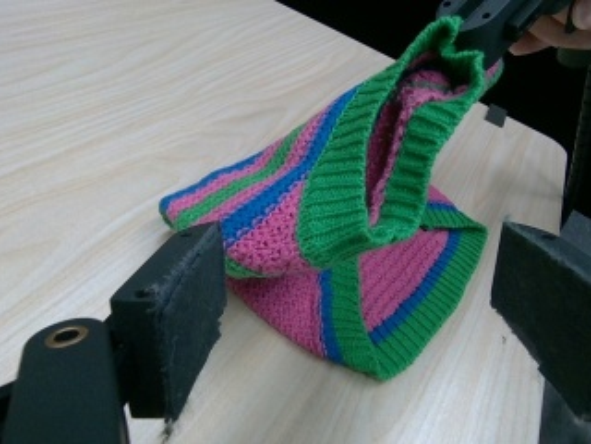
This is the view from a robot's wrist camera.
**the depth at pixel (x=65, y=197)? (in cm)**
~21.7 cm

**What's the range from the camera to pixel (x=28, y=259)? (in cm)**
~18.8 cm

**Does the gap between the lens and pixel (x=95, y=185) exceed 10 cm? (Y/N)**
Y

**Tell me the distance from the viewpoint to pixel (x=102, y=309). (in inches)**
~7.0 in

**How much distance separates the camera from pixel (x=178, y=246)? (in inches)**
~3.4 in

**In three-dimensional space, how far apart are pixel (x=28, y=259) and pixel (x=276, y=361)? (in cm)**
~12.0 cm

